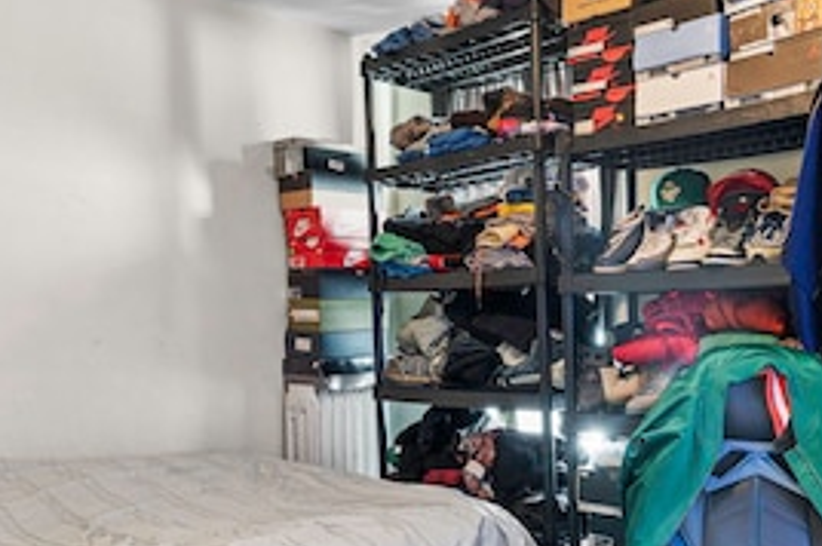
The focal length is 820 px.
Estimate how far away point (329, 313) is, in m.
3.451
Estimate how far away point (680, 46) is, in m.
2.338
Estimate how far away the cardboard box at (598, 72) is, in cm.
251.3
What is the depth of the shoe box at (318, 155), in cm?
341.8
